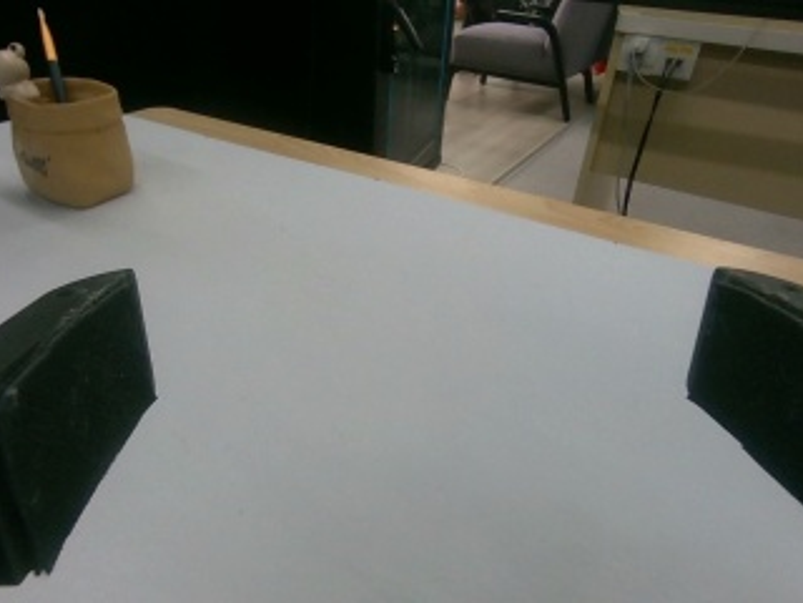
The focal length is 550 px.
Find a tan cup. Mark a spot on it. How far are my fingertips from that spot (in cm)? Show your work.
Where the fingertips would meet: pixel (424, 333), depth ≈ 11.2 cm
Tan cup: pixel (69, 134), depth ≈ 37.6 cm
Forward = object depth - fingertip depth = 37.6 - 11.2 = 26.4 cm
Right of the fingertips ≈ -22.5 cm
Down from the fingertips ≈ -12.2 cm
Straight-line distance = √(forward² + right² + down²) = √(26.4² + (-22.5)² + (-12.2)²) = 36.8 cm
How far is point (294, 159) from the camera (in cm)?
56.4
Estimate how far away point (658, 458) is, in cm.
22.9
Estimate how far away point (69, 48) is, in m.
1.129
